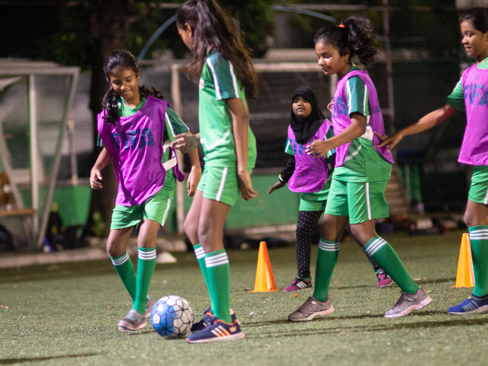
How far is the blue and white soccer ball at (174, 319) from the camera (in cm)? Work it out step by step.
Edges: (149, 317), (194, 317)
Physical size: about 25.6 cm
Apparent size = 194 - 149 = 45 px
Focal length: about 1380 px
Distance = focal length * physical size / apparent size = 1380 * 25.6 / 45 = 785.1 cm
